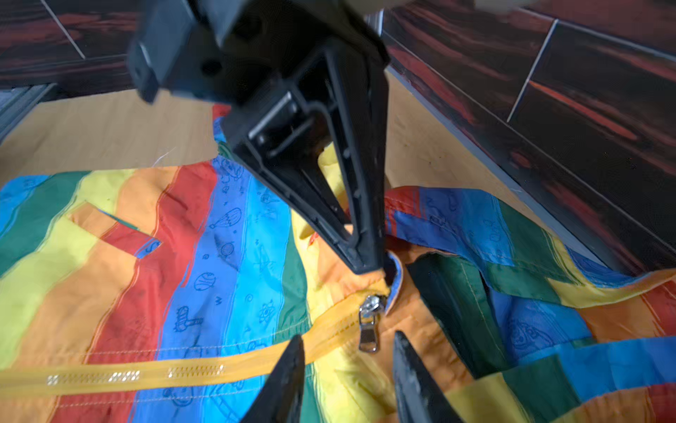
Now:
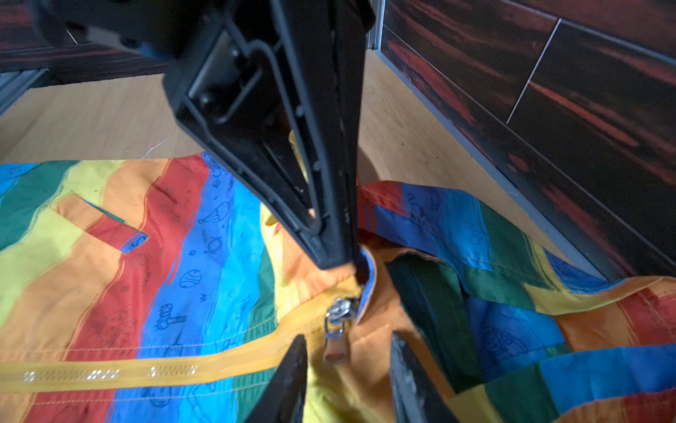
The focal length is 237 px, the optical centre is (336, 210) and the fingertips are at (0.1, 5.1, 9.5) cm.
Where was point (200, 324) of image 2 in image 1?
[218, 326]
